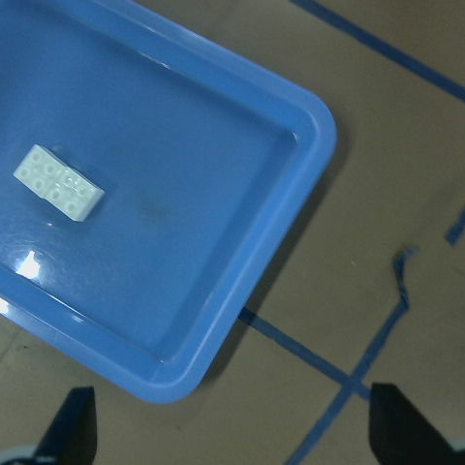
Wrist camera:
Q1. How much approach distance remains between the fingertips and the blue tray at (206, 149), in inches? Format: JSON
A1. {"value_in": 8.6}

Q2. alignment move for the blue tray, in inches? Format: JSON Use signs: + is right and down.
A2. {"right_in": -0.2, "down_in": -4.2}

